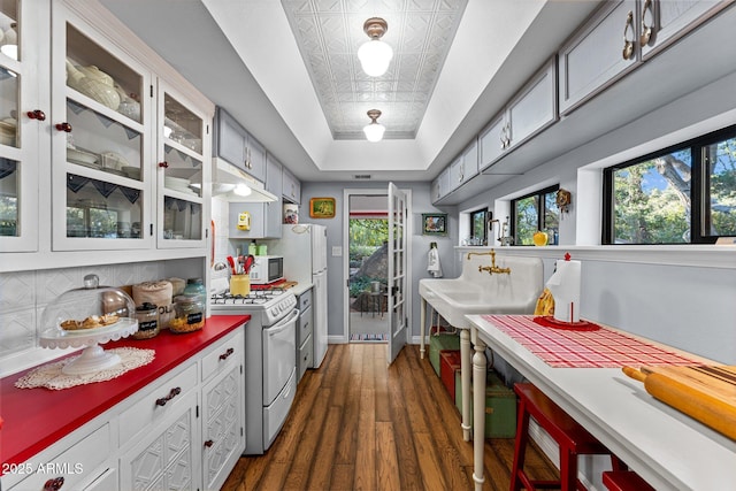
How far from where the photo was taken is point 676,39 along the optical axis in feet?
2.73

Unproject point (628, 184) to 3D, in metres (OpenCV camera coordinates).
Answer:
(1.42, -0.33, 1.65)

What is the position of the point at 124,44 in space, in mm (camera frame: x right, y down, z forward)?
(-1028, -850, 1273)

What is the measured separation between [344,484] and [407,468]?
396 mm

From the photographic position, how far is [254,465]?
73.7 inches

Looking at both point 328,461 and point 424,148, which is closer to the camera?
point 328,461

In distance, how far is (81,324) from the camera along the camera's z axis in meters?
1.09

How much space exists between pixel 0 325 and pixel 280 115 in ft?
5.59

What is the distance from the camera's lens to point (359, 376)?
3139 mm

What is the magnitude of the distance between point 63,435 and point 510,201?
3.30m

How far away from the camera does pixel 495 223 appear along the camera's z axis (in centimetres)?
310

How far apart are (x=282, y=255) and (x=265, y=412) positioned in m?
1.70

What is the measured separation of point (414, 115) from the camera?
3025 mm

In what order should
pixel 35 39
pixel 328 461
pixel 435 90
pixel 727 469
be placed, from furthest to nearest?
pixel 435 90 > pixel 328 461 > pixel 35 39 > pixel 727 469

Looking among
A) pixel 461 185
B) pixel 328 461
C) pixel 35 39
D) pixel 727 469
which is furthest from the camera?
pixel 461 185

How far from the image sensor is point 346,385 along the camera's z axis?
293cm

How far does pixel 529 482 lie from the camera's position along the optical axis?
4.28ft

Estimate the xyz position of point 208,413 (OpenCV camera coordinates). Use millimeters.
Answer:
(-789, 832, 1493)

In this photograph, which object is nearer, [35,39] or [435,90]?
[35,39]

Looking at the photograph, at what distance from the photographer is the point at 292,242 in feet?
10.9

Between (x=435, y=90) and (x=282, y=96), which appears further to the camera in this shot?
(x=435, y=90)

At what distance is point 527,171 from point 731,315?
5.36 ft

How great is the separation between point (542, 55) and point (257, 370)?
237cm
